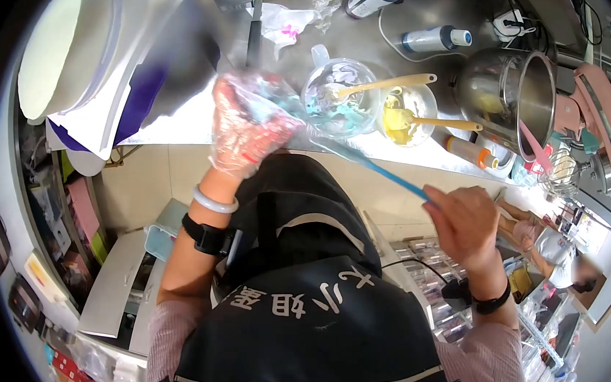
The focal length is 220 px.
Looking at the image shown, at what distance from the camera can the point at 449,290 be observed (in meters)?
0.26

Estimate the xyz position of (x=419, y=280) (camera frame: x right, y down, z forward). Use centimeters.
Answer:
(76.5, 61.3, 130.0)

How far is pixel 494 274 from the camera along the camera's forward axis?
189 millimetres

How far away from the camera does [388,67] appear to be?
0.36 metres

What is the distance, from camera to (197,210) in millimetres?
265

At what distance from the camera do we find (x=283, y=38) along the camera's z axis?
0.977 feet

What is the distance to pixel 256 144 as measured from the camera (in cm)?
23.1

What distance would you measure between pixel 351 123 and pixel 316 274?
0.25m

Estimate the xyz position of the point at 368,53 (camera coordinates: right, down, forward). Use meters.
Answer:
(0.111, -0.258, 0.349)

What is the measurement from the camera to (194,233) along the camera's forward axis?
0.851 ft

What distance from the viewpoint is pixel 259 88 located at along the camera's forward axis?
0.22m

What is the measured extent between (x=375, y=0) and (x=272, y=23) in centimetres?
15.6

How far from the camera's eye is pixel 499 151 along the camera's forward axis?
468mm

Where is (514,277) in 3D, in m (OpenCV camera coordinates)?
(2.085, 0.876, 1.386)
